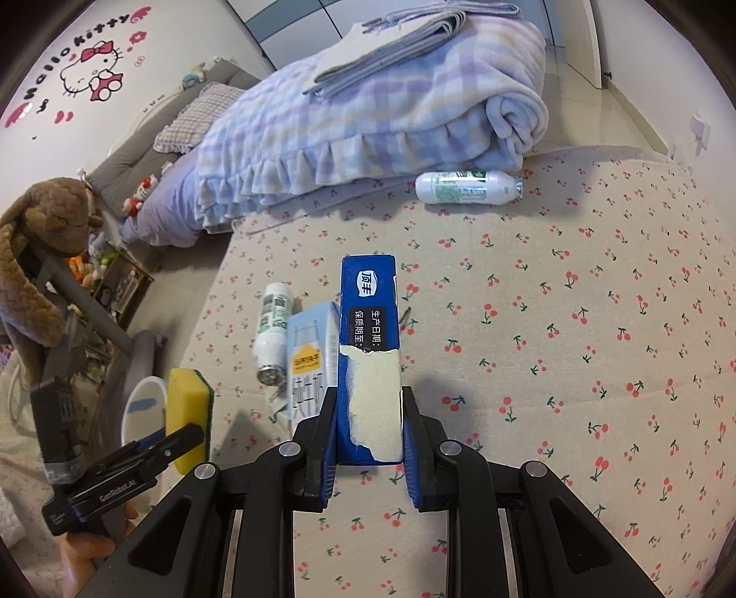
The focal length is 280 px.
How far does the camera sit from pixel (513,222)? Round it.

0.25 m

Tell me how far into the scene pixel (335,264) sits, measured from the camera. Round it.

0.31 m

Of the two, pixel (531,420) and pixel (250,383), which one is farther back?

Pixel (250,383)

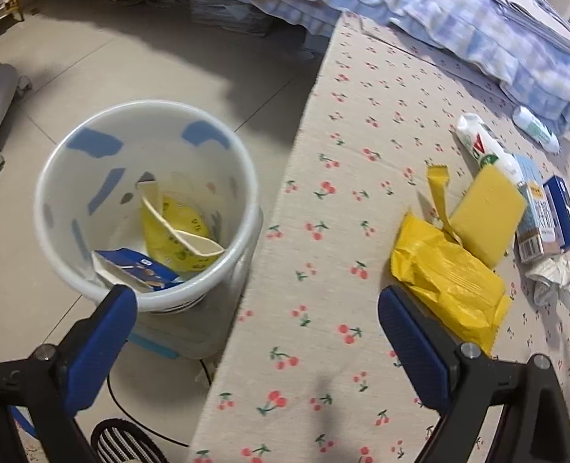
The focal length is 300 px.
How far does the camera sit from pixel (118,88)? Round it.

0.62 m

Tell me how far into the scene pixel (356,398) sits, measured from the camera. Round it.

0.17 m

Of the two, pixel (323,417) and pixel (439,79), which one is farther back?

Pixel (439,79)

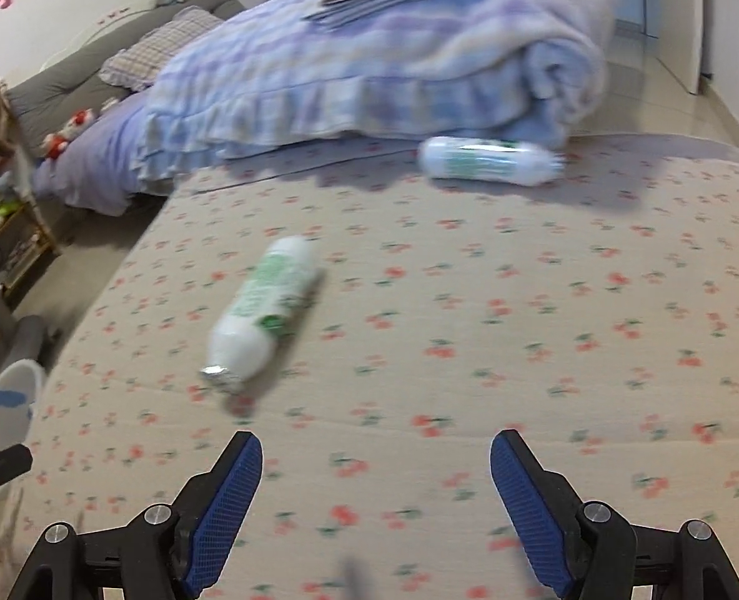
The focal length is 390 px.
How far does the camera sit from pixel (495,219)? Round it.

0.27 m

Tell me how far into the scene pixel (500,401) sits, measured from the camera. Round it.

0.18 m

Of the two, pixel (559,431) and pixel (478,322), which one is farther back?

Pixel (478,322)

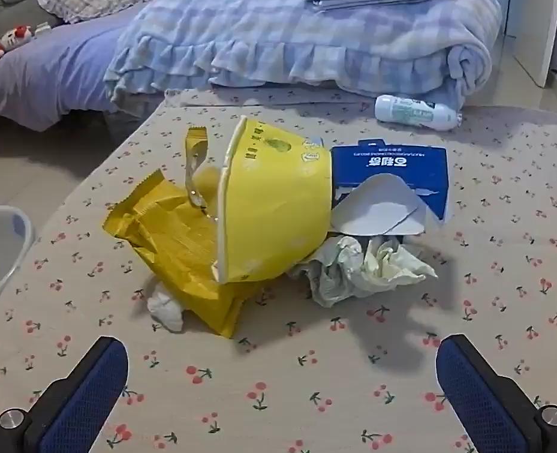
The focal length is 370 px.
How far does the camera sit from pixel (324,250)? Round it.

0.24 m

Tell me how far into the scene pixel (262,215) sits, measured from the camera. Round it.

0.22 m

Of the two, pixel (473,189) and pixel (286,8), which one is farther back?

Pixel (286,8)

